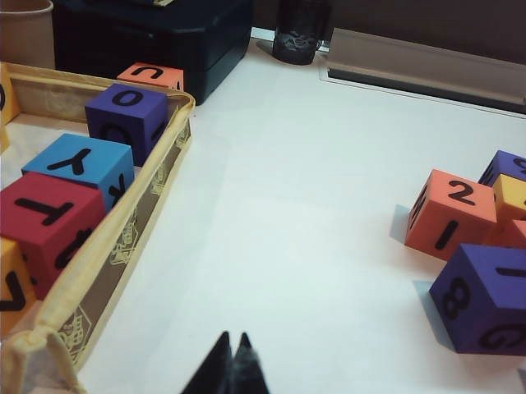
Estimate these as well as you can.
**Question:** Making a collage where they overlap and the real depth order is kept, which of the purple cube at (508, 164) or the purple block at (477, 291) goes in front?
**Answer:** The purple block.

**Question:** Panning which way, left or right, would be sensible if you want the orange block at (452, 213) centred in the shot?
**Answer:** Right.

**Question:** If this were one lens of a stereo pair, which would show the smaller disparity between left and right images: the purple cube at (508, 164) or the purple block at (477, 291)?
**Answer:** The purple cube.

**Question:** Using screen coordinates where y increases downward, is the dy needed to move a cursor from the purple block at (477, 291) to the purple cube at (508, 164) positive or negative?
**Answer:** Negative.

